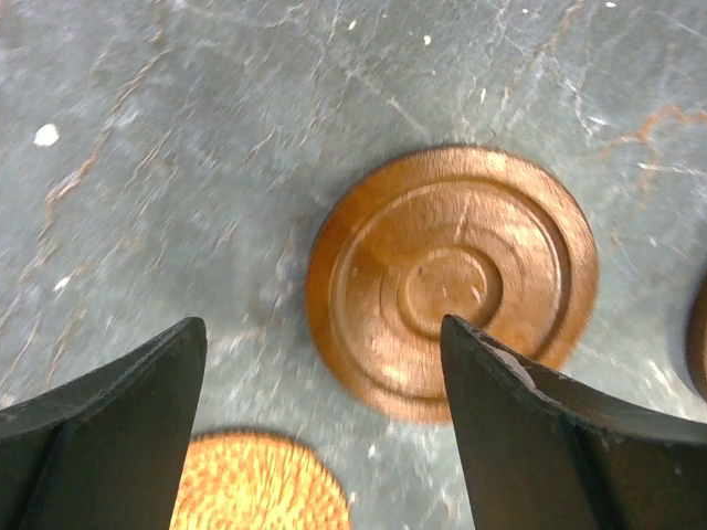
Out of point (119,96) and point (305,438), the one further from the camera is point (305,438).
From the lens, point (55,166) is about 163 millimetres away.
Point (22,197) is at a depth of 165 millimetres.
